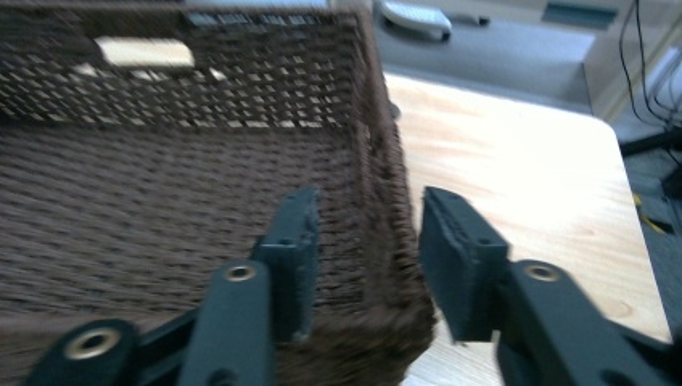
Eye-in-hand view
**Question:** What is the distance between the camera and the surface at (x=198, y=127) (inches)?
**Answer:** It's roughly 13.3 inches from the lens.

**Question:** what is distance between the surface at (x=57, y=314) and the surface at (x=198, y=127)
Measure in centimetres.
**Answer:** Close to 18.9 centimetres.

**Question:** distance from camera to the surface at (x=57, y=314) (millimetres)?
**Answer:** The camera is 219 millimetres from the surface at (x=57, y=314).

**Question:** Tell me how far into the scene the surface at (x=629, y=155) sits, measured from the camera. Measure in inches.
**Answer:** Somewhere near 42.7 inches.

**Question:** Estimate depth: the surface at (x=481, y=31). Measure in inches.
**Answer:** The depth is 72.3 inches.

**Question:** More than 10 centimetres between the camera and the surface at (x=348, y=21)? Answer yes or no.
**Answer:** yes

